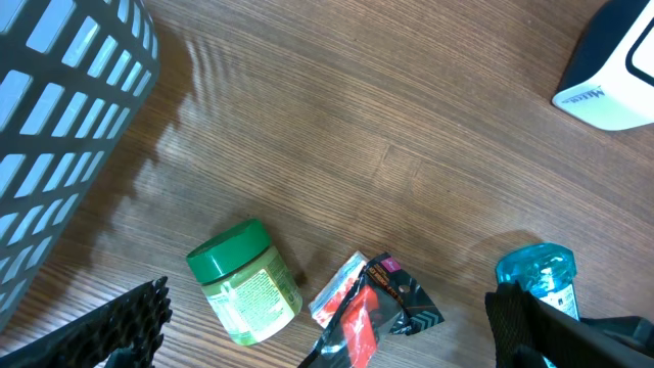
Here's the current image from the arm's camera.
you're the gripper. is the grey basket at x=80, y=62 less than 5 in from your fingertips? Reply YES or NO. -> NO
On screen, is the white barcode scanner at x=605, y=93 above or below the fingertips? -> above
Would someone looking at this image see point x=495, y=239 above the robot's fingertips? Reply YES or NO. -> YES
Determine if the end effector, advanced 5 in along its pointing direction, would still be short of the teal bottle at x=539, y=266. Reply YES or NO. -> YES
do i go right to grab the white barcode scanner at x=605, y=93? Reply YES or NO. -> YES
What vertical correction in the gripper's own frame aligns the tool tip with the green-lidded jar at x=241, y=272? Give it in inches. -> 3.7 down
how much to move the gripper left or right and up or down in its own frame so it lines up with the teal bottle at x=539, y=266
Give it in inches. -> 8.2 to the right; 5.5 down
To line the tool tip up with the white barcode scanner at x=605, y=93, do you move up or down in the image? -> up
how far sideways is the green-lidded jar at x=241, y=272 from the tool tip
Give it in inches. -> 2.5 to the left
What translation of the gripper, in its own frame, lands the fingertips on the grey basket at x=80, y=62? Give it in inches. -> 4.6 to the left; 2.2 up; 3.8 forward
